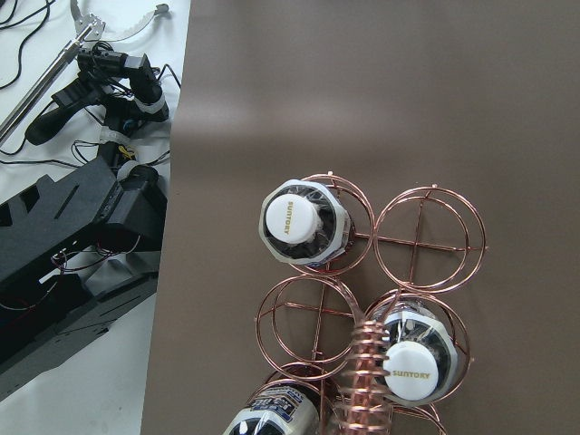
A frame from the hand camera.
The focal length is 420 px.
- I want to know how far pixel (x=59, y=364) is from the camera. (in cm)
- About 59.7 cm.
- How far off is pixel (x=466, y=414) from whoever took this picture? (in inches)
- About 16.7 in.
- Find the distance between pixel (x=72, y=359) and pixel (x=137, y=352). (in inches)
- About 4.0 in.
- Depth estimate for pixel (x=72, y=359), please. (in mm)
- About 601 mm.
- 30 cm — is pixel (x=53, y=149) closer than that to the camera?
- No.
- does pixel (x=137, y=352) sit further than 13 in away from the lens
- Yes.
